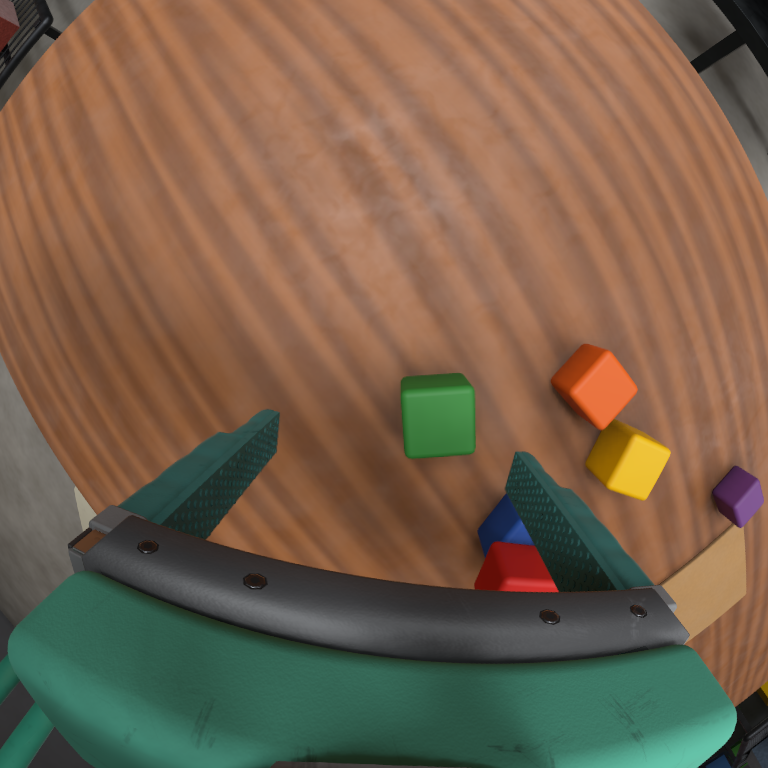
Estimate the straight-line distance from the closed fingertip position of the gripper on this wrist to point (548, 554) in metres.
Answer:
0.097

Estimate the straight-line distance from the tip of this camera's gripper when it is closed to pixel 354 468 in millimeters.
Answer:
187

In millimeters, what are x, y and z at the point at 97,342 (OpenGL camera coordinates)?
(-334, 48, -364)

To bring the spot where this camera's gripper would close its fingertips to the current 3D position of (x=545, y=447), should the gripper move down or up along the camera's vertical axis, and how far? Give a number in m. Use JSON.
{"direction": "down", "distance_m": 0.028}

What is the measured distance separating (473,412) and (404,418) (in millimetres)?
55

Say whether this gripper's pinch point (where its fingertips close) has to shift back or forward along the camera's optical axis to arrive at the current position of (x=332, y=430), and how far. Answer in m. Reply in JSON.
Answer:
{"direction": "forward", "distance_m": 0.169}

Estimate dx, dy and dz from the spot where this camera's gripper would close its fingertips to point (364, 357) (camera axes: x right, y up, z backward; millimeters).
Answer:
(-24, 62, -151)

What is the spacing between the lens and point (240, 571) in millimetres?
65

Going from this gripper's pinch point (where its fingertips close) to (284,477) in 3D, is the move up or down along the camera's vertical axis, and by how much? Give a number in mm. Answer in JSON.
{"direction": "down", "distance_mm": 61}

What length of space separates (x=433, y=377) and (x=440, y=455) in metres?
0.070

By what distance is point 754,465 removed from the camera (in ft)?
1.197

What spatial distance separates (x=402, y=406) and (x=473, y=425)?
60mm

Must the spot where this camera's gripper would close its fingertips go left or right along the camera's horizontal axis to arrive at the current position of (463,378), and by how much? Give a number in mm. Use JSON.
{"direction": "right", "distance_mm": 62}

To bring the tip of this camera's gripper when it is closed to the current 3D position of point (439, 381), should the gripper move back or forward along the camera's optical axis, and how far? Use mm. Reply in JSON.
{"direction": "forward", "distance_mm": 117}

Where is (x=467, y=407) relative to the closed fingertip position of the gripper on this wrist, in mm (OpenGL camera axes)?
(60, 19, -96)

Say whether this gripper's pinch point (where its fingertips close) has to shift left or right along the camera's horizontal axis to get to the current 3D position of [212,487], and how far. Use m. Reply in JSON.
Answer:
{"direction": "left", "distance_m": 0.066}

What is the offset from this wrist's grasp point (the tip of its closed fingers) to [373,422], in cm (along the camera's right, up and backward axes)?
(-1.6, 0.0, -16.5)

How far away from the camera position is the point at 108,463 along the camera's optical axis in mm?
400

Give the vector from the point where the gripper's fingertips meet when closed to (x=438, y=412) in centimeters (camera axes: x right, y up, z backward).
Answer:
(3.7, 1.5, -9.8)

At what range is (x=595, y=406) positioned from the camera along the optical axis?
0.301 metres
